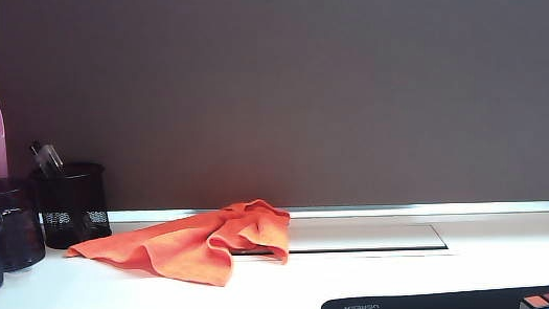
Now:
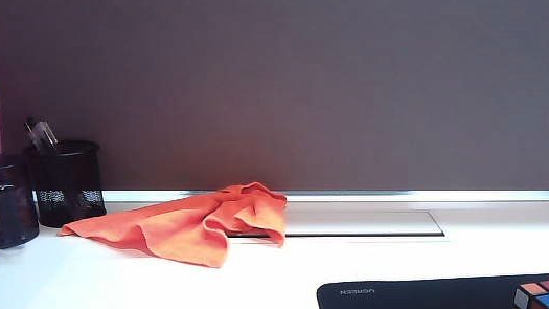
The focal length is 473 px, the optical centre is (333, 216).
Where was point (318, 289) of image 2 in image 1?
[322, 306]
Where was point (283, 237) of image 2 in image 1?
[287, 254]
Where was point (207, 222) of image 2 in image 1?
[211, 241]
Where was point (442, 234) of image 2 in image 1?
[446, 247]
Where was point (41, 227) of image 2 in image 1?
[47, 249]
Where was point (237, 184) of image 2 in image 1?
[241, 202]
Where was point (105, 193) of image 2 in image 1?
[110, 213]
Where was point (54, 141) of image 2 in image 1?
[60, 164]
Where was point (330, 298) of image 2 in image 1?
out of view
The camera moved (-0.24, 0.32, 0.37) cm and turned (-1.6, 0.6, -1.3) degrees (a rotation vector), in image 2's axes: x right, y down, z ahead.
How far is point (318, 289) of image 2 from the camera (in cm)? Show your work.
Same point in image 1: (322, 306)
Lens distortion: small
Without the rotation = (322, 306) rotated by (1.6, -0.6, 1.3) degrees = (315, 292)
Parallax in x = 315 - 318 = -3 px, too small to triangulate
Depth: about 49.2 cm
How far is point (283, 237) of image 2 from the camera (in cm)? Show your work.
Same point in image 1: (287, 254)
Lens distortion: small
Without the rotation = (287, 254) rotated by (1.6, -0.6, 1.3) degrees = (281, 240)
Parallax in y = 240 - 237 = 3 px, too small to triangulate
Depth: about 59.3 cm
